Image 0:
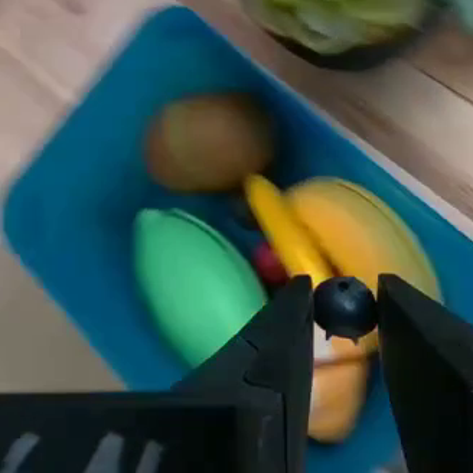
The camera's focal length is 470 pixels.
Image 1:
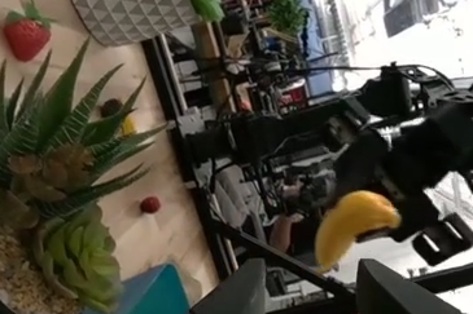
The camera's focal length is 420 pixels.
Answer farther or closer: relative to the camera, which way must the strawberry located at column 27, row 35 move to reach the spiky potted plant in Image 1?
closer
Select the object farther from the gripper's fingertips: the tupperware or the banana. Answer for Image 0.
the tupperware
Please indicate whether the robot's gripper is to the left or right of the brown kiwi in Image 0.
right
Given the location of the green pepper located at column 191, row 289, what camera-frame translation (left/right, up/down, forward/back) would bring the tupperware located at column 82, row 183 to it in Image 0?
right by 5.7 centimeters, down by 4.7 centimeters, back by 2.0 centimeters
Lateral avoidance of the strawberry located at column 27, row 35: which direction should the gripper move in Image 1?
right
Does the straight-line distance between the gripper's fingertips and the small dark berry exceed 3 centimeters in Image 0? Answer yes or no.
no
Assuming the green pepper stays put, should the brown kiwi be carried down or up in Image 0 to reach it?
down
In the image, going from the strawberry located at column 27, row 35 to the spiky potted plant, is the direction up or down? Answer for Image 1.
down
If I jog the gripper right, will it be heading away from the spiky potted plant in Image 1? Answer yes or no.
yes
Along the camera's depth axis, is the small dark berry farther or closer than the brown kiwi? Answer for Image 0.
closer
